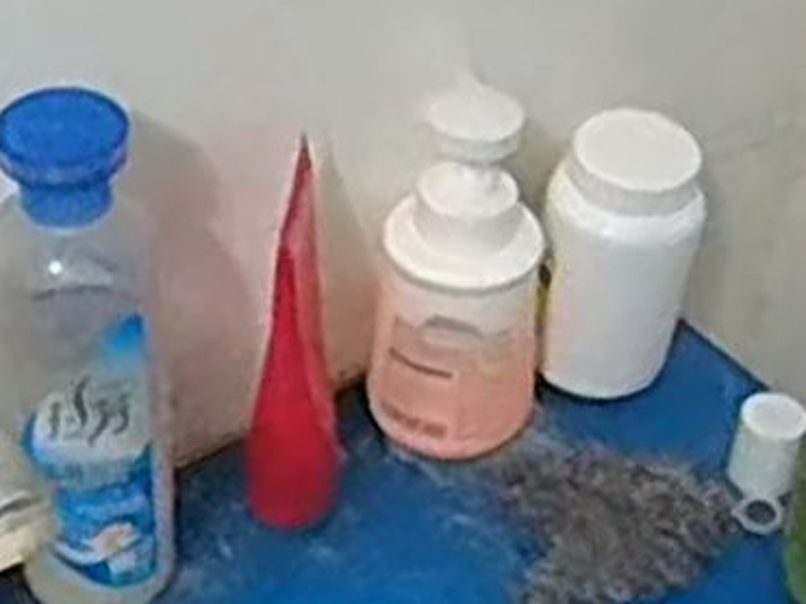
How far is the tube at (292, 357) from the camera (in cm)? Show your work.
Opposite edges: (302, 138), (300, 529)
True size ≈ 15.6 cm
Size in pixels = √((302 − 300)² + (529 − 138)²) = 391 px
Focal length ≈ 1740 px
Distance from the camera = focal length × true size ÷ size in pixels = 1740 × 15.6 ÷ 391 = 69.4 cm
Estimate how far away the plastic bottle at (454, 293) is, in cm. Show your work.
Opposite edges: (474, 77), (435, 459)
True size ≈ 16.0 cm
Size in pixels = √((474 − 435)² + (459 − 77)²) = 384 px
Distance from the camera = focal length × true size ÷ size in pixels = 1740 × 16.0 ÷ 384 = 72.5 cm
